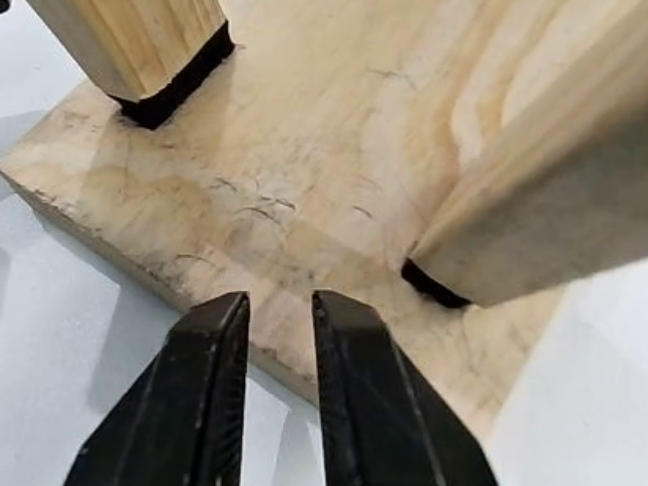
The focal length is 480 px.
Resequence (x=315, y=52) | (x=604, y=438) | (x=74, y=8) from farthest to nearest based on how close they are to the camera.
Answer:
(x=315, y=52) → (x=604, y=438) → (x=74, y=8)

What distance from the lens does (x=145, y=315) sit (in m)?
0.133

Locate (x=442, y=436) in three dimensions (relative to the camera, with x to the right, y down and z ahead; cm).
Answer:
(1.5, 2.5, 6.1)

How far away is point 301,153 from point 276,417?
0.070 m

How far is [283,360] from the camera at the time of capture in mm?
104

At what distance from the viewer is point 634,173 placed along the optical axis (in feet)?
0.187

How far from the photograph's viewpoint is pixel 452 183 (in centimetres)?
12.6

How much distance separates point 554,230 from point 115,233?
0.313ft

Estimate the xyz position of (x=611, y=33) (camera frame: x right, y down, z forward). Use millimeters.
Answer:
(41, -30, 74)

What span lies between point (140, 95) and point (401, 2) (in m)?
0.087

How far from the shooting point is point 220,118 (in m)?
0.135

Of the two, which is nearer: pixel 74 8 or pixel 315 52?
pixel 74 8

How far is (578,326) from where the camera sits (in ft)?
0.440

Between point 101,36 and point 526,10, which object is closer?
point 101,36

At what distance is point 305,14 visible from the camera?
0.154 meters

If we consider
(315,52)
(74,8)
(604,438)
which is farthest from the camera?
(315,52)

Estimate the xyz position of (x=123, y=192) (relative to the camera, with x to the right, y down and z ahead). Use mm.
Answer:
(-53, -13, 122)

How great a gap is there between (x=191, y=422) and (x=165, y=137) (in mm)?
94

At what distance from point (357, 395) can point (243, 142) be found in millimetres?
87

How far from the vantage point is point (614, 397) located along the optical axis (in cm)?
12.5

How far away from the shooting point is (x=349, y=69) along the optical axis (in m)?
0.143

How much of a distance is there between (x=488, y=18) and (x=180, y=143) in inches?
3.88
